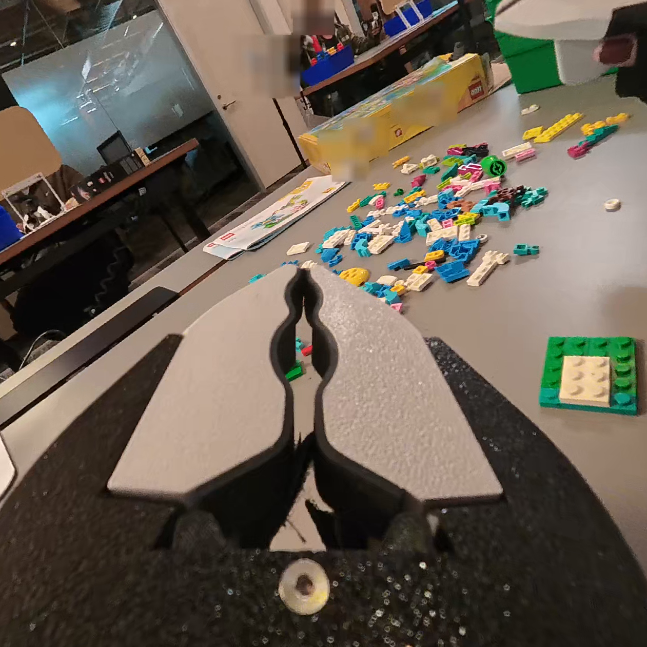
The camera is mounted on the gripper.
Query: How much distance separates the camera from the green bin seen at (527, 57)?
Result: 507 millimeters
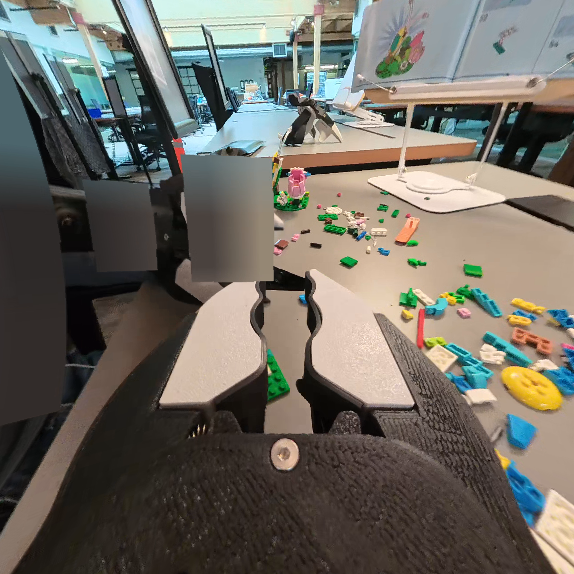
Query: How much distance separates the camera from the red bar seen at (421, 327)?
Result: 213 millimeters
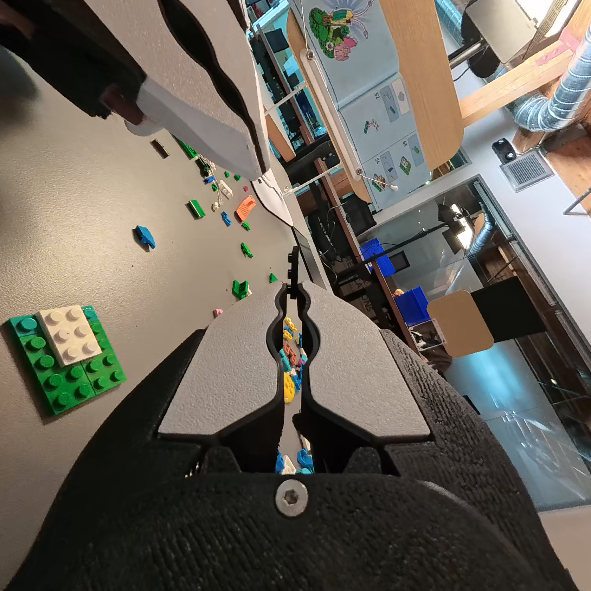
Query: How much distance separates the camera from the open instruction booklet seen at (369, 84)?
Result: 487 millimeters
